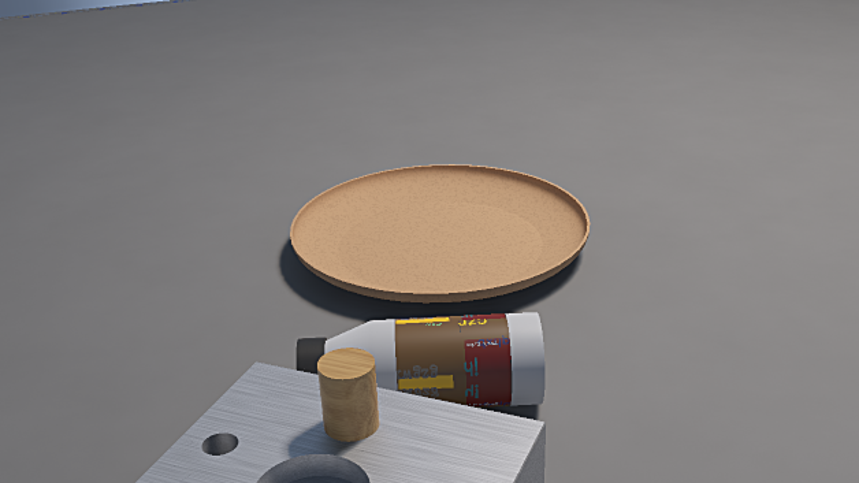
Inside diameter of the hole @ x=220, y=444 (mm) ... 14mm
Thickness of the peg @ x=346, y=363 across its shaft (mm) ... 22mm
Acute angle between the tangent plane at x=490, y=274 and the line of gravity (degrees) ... 90 degrees
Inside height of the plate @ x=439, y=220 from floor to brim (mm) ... 15mm
